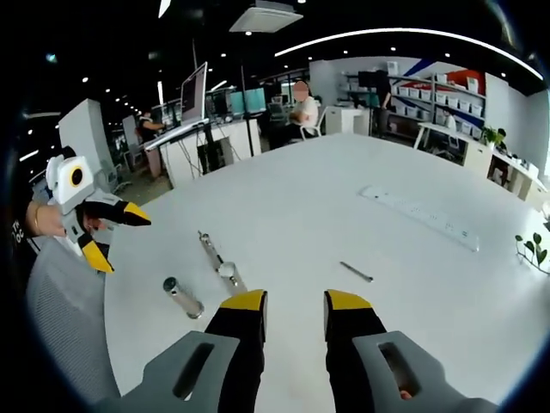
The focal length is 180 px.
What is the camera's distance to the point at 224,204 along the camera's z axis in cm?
39.7

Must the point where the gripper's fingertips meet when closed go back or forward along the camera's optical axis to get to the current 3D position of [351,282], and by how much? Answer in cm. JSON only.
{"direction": "forward", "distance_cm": 8.4}

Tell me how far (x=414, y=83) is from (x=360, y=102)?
186.0 centimetres

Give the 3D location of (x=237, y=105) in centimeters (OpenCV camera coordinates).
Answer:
(-50.5, -107.7, 160.1)

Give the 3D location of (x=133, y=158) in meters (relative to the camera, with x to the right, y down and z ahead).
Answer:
(-3.737, -1.261, 3.138)

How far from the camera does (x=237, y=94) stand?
59.99 inches

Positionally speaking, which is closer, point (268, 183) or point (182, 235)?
point (182, 235)

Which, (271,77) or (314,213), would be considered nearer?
(314,213)

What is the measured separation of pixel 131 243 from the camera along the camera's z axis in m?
0.30

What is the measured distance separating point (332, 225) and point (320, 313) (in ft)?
0.52

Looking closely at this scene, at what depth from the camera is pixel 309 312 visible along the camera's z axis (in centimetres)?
18.4

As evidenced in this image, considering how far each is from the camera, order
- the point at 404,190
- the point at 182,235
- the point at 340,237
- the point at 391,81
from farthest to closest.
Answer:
the point at 391,81 > the point at 404,190 > the point at 182,235 > the point at 340,237

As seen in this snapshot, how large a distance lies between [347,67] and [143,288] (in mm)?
6092

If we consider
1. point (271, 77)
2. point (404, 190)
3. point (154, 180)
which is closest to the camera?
point (404, 190)

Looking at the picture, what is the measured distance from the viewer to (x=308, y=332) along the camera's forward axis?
163 millimetres

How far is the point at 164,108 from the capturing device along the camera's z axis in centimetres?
343.1

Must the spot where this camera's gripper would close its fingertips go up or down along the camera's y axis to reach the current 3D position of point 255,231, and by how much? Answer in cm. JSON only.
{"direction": "up", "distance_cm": 2.6}

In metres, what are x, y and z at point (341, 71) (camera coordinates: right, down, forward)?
(1.642, -4.158, 4.130)

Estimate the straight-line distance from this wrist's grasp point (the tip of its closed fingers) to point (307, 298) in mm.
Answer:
88

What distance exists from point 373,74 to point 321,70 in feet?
8.17

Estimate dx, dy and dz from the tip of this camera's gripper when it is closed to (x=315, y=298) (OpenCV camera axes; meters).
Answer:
(0.031, 0.043, 0.074)

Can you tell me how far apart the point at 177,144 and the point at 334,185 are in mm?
1806

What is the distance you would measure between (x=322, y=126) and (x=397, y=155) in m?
2.96

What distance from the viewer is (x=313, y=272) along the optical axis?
0.23 meters

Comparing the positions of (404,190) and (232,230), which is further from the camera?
(404,190)

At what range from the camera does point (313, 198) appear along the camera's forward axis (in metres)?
0.38

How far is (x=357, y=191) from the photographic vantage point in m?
0.39
